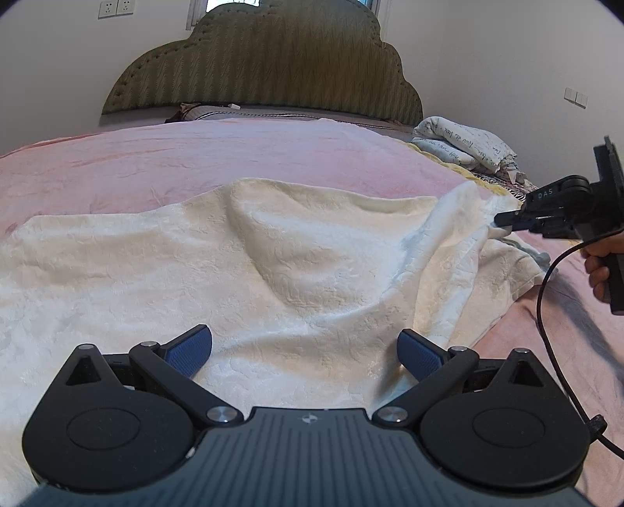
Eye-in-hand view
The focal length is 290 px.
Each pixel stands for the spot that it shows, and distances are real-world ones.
(1) Between the spot at pixel (518, 146) and the spot at pixel (497, 163), what's the distance?
Solution: 109.6 cm
(2) Need depth of the spot at pixel (381, 26) from the camera.
Solution: 139.6 cm
(3) Depth check: which is nearer the camera, the spot at pixel (199, 305) or the spot at pixel (525, 102)?
Solution: The spot at pixel (199, 305)
(4) State how much farther from the camera the spot at pixel (497, 163) is than the spot at pixel (426, 461).
Solution: 75.1 cm
(5) What's the depth to the spot at pixel (518, 146)?
Solution: 144.8 cm
(6) Find the distance between the spot at pixel (88, 371) and the camera.
Solution: 7.3 cm
